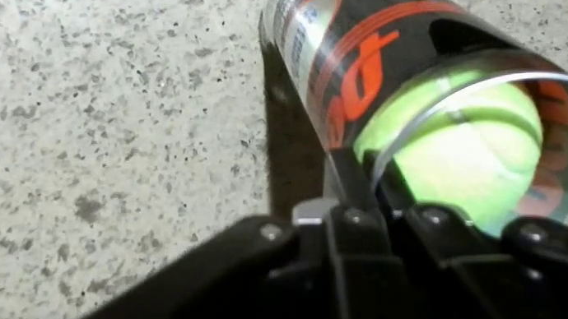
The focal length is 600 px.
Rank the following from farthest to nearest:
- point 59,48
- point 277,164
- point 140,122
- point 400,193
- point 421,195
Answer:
point 277,164, point 140,122, point 59,48, point 421,195, point 400,193

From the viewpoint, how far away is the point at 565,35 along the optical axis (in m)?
0.432

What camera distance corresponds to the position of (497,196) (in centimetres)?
17.2

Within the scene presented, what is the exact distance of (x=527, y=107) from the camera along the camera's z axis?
0.575 ft

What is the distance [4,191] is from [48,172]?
0.080 ft

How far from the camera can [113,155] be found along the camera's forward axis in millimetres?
330

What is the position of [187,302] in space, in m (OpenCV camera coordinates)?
(-0.016, 0.024, 0.100)

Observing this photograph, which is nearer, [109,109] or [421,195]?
[421,195]

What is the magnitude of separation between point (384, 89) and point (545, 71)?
41 mm

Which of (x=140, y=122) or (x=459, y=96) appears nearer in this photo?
(x=459, y=96)

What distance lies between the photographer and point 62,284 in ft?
1.085

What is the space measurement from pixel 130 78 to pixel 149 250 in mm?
99

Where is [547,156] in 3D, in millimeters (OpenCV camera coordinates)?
(81, -1, 191)

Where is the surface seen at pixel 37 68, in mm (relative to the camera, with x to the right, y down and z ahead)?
(-130, -48, 309)

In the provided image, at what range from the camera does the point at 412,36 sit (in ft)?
0.589

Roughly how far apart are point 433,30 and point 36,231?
0.240 m

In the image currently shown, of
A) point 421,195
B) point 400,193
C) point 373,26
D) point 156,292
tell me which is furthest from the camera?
point 373,26

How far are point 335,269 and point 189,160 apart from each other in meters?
0.251

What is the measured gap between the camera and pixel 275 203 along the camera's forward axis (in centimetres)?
36.8

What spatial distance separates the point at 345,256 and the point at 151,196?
248 mm

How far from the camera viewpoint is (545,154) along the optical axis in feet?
0.628

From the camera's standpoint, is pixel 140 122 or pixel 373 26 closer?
pixel 373 26

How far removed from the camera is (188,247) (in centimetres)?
35.3
